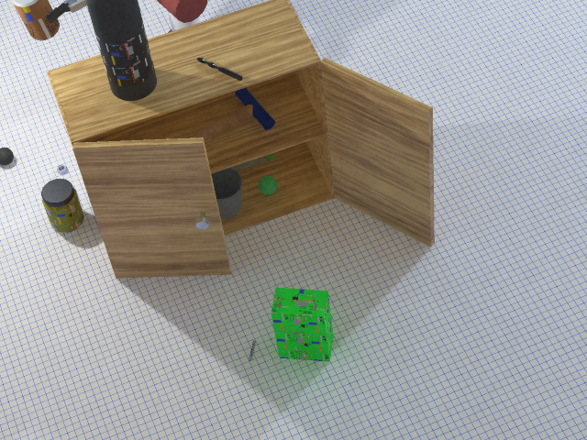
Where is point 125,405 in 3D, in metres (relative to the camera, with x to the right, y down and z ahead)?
(-0.323, 0.357, 2.700)

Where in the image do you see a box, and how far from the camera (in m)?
(303, 324), 2.620 m

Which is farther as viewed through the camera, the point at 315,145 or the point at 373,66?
the point at 373,66

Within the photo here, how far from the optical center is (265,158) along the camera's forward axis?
3019mm

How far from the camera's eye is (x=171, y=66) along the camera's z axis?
2649mm

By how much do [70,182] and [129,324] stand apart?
333mm

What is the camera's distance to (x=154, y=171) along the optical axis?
8.519ft

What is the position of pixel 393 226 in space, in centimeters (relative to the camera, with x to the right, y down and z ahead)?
(20.5, 1.4, 289.1)

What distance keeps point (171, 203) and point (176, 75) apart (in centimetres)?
24.2

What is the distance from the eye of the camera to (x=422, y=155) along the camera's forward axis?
2636 mm

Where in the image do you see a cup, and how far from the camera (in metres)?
(228,192), 2.965 metres

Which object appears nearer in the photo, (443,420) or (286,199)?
(443,420)

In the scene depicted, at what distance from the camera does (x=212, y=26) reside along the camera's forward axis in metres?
2.703

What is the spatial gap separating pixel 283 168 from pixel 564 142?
0.600 m

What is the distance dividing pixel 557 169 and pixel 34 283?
1.114m

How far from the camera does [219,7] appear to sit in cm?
332.9

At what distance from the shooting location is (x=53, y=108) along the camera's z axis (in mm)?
3182

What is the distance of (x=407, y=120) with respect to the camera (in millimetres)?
2584
